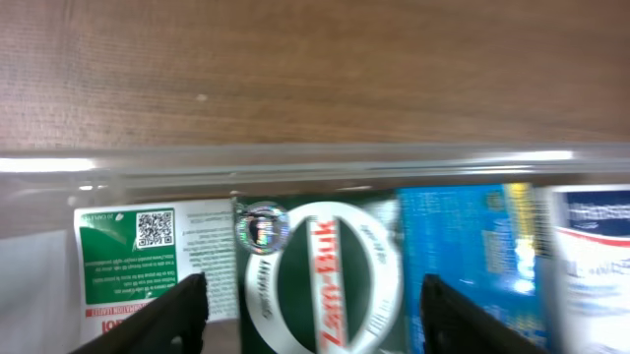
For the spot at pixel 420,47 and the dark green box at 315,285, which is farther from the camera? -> spot at pixel 420,47
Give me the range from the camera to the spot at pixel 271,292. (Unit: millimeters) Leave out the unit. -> 109
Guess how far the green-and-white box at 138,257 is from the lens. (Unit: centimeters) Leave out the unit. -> 12
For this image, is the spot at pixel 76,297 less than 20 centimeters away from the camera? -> Yes
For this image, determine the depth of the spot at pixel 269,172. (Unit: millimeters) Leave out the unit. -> 167
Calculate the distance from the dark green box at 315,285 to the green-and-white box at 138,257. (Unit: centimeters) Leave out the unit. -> 7
